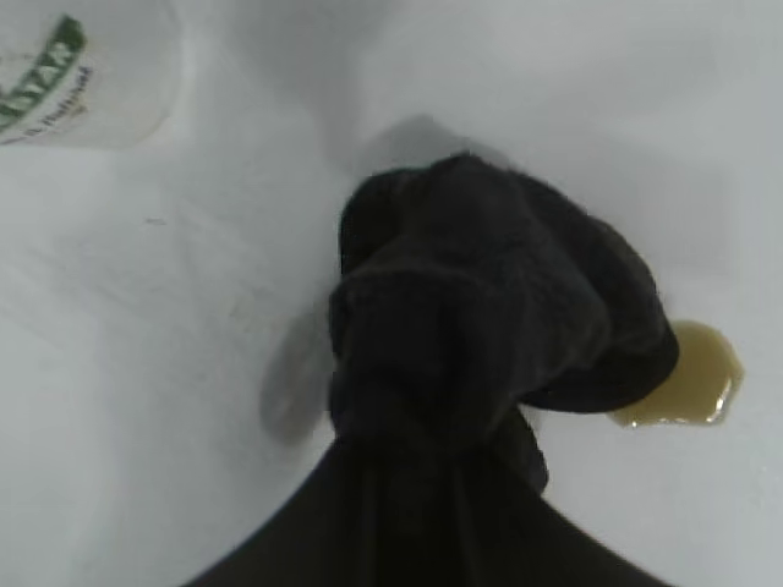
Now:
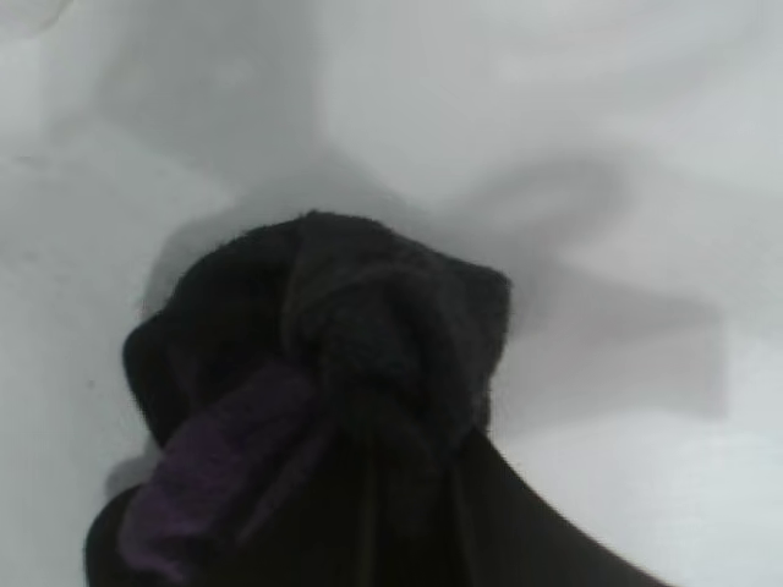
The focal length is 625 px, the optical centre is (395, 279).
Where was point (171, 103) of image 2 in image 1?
[236, 164]
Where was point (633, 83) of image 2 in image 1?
[579, 98]
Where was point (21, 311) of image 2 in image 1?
[141, 333]
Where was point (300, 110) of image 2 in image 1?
[328, 156]
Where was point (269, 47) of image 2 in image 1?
[302, 113]
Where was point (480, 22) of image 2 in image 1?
[454, 70]
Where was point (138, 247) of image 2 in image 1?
[221, 274]
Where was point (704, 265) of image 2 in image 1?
[658, 233]
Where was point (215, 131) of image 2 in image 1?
[269, 180]
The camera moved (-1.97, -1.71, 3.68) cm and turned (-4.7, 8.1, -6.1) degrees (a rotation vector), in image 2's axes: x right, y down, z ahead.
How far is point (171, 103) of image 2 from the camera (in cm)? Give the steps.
In image 1: (236, 164)
Lens distortion: small
Corrected for the turn = (236, 164) rotated by (4.7, -8.1, 6.1) degrees = (151, 81)
Disparity in y = 81 - 103 = -22 px
Pixels from centre = 81 - 279 = -198 px
Depth = (focal length · move down - pixels from centre · move ahead) / disparity = (625 · (-1.71) - (-198) · 3.68) / (-22) = (-1068.75 - (-728.64)) / (-22) = -340.11 / (-22) = 15.5 cm
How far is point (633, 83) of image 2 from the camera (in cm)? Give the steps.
In image 1: (579, 98)
Lens distortion: small
Corrected for the turn = (579, 98) rotated by (4.7, -8.1, 6.1) degrees = (510, 64)
Disparity in x = 510 - 633 = -123 px
Pixels from centre = 510 - 395 = 115 px
Depth = (focal length · move right - pixels from centre · move ahead) / disparity = (625 · (-1.97) - 115 · 3.68) / (-123) = (-1231.25 - 423.2) / (-123) = -1654.45 / (-123) = 13.5 cm
